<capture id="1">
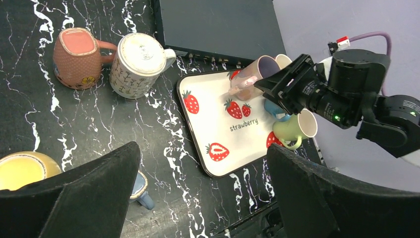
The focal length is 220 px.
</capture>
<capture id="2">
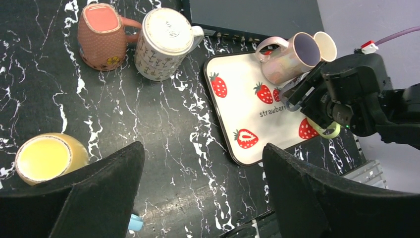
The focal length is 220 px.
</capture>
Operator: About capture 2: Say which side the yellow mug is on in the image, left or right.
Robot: left
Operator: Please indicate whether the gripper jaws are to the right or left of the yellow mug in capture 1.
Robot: right
